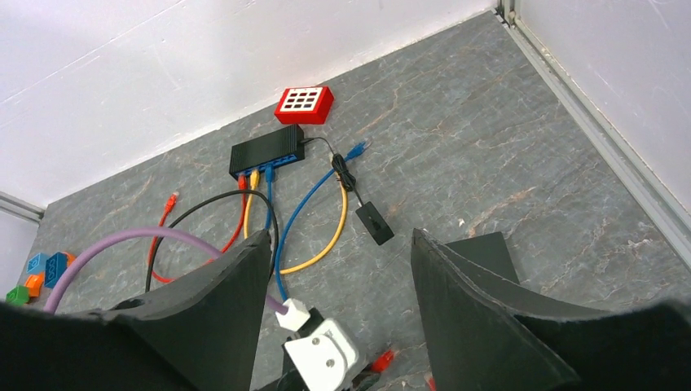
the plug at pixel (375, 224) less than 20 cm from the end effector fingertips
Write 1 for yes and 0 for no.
0
